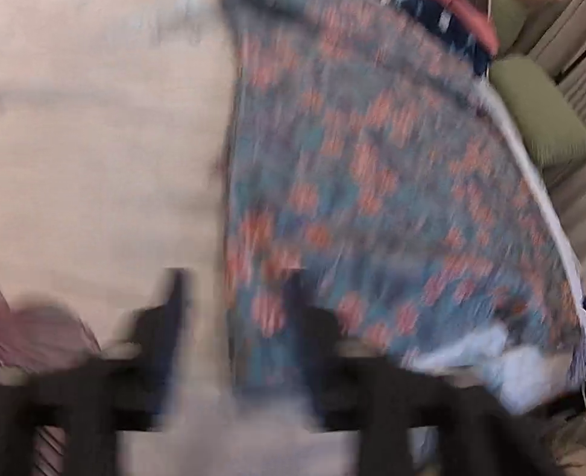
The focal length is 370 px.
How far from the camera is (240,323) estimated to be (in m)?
0.16

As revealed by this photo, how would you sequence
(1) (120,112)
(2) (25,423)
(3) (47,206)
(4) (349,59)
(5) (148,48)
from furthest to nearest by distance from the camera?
(4) (349,59) > (5) (148,48) > (1) (120,112) > (3) (47,206) > (2) (25,423)

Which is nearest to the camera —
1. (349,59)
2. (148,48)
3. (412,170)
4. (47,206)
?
(47,206)

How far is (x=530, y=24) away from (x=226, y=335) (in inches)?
76.15

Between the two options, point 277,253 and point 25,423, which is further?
point 277,253

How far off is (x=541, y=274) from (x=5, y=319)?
0.45m

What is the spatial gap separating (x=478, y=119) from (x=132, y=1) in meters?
0.45

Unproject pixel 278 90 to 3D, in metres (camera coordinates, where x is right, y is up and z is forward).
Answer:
(-0.008, 0.101, 0.240)

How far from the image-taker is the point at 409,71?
0.39 metres

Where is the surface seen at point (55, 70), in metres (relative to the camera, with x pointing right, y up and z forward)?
(-0.171, 0.120, 0.209)

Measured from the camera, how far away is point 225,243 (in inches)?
6.92

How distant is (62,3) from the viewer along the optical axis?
0.26 m

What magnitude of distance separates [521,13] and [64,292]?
1.89 meters

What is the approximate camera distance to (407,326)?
196 mm

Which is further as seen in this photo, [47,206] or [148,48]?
[148,48]

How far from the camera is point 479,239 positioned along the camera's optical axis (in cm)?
28.3

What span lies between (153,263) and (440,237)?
19.1 centimetres

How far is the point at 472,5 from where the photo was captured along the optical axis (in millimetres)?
1080

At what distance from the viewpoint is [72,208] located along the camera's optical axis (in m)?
0.16

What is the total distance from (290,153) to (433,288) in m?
0.12

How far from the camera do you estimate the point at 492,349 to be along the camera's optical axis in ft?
0.79

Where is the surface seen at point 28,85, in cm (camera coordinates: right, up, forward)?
(-18.8, 10.6, 19.9)

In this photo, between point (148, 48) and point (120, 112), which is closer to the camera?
point (120, 112)
